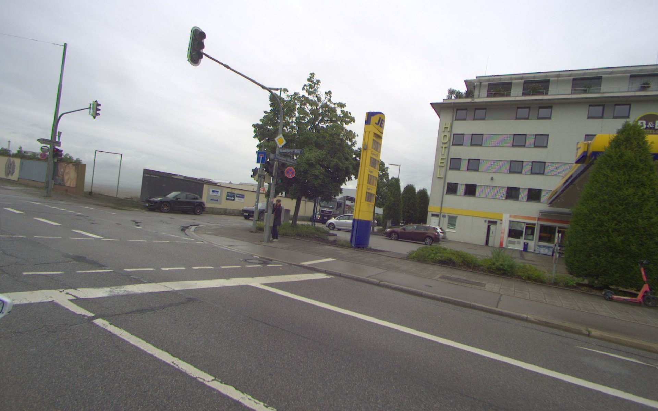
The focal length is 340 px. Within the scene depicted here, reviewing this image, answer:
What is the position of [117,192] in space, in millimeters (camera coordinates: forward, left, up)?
(24839, 15619, 1584)

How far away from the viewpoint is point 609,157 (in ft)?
36.4

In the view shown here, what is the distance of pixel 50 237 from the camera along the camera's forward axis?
8398 millimetres

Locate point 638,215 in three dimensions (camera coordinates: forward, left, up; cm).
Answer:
(1005, -916, -2)

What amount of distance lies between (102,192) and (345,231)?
18.6 m

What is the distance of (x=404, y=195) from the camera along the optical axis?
41.4 metres

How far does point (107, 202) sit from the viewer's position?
24.6 metres

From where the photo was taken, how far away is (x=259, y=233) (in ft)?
53.4

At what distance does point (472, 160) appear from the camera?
37698mm

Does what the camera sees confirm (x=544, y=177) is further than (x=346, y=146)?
Yes

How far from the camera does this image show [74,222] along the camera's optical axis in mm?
12199

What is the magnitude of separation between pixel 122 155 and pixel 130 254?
2088 centimetres

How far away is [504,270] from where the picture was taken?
1193 centimetres

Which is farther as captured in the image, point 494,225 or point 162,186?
point 494,225

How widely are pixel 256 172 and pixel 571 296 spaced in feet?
42.4

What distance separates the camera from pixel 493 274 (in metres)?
11.6

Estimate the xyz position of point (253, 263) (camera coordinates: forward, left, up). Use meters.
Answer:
(8.93, 2.04, -1.23)

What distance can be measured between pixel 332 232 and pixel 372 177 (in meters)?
11.8

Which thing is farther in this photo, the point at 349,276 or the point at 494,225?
the point at 494,225

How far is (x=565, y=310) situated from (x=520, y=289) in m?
1.76

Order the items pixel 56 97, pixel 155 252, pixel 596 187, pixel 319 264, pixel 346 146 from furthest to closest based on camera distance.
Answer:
1. pixel 56 97
2. pixel 346 146
3. pixel 596 187
4. pixel 319 264
5. pixel 155 252

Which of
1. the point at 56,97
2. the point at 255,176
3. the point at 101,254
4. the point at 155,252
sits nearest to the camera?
the point at 101,254

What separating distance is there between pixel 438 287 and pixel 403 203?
33046 millimetres
